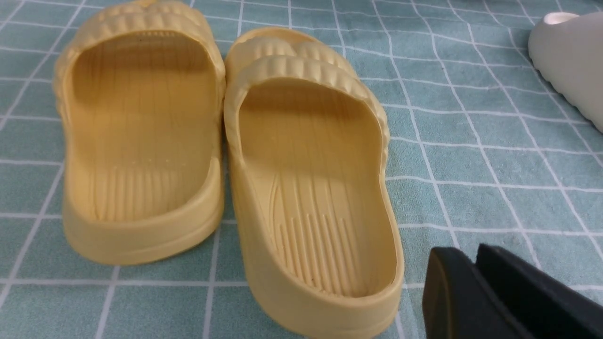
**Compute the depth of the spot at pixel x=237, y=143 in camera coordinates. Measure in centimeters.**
23.6 cm.

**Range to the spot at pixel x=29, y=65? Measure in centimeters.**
31.6 cm.

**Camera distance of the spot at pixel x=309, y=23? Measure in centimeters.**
42.0 cm.

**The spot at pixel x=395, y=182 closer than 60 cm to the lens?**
Yes.

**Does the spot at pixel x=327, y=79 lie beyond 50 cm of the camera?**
No.

